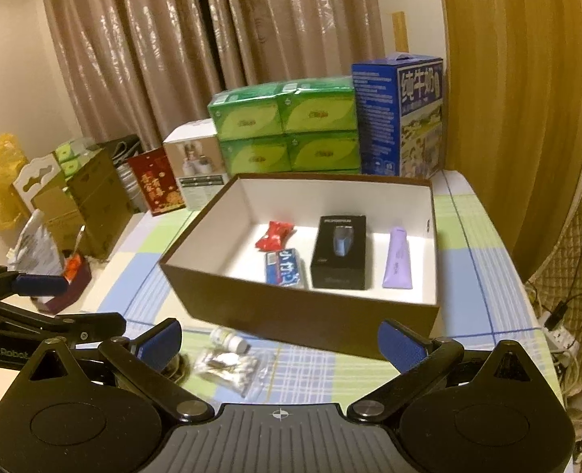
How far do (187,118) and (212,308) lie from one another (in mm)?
1342

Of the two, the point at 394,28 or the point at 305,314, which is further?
the point at 394,28

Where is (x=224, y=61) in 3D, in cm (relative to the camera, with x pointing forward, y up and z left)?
(119.8, 81.1, 29.5)

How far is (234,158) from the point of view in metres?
0.570

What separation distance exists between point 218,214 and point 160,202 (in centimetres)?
26.0

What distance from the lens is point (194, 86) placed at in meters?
1.283

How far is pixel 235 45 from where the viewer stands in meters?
1.165

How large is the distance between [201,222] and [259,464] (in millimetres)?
430

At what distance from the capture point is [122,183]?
4.258ft

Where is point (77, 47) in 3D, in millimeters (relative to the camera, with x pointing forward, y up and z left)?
(1148, 1114, 1207)

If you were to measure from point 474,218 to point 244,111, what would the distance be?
1.557ft

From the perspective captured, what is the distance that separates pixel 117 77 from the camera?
124.5cm

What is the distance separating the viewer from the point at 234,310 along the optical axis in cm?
36.4

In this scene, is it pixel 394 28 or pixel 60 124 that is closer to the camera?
pixel 394 28

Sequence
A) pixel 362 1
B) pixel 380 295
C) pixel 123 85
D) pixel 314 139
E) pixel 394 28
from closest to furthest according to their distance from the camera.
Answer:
1. pixel 380 295
2. pixel 314 139
3. pixel 394 28
4. pixel 362 1
5. pixel 123 85

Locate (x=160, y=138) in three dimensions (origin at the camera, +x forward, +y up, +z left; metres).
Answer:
(1.468, 0.540, 0.700)

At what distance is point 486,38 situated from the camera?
0.438 metres

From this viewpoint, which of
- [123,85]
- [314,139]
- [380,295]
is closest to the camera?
[380,295]

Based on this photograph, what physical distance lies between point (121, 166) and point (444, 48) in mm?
1413

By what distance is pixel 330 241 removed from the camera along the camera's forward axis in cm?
45.3

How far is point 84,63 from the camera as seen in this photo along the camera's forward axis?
1215mm

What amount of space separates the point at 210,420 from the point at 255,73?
4.713 ft

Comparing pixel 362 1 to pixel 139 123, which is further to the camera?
pixel 139 123
